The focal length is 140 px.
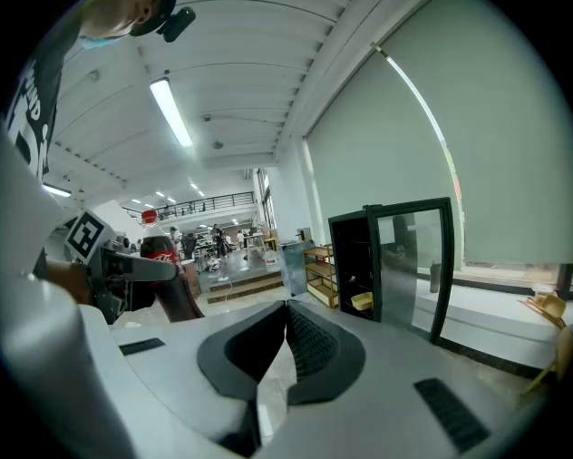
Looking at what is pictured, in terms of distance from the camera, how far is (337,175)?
176.9 centimetres

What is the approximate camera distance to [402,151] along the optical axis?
882mm

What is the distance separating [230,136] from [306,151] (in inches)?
61.64

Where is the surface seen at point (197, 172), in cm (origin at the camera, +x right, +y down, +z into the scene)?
(-221.6, -140.6, 291.1)

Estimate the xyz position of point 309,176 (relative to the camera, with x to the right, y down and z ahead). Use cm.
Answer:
(40.5, -93.1, 229.1)

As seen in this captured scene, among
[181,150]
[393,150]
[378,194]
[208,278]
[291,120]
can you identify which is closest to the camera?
[393,150]

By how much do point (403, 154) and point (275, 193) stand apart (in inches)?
136.10

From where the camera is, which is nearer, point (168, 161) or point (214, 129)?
point (214, 129)

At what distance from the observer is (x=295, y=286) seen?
82.61 inches

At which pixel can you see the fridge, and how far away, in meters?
(360, 260), 0.906 meters

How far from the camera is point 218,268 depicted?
3.980 metres

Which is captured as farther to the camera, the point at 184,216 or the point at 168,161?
the point at 184,216

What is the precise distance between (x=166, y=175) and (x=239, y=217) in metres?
4.085

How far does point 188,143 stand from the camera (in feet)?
5.593

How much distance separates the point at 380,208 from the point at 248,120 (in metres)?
2.647

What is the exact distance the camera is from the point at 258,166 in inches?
130.57

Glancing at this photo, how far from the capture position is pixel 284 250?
2076 mm

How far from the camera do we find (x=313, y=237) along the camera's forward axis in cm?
225.3
